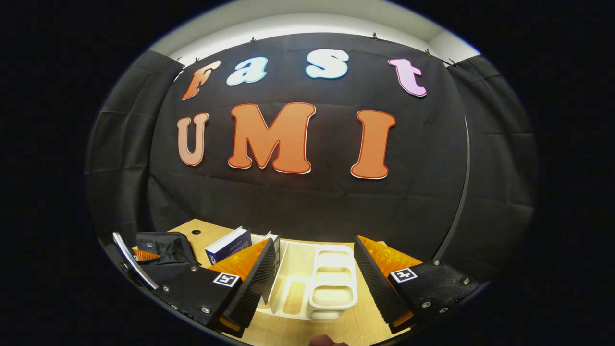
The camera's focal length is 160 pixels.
| camera-to-point <251, 255> distance | 107 mm. |
| estimated depth of the bookshelf at pixel <332, 288> | 235 mm. |
| the blue book at pixel <227, 243> observed depth | 267 mm. |
| distance camera to point <399, 259> | 85 mm. |
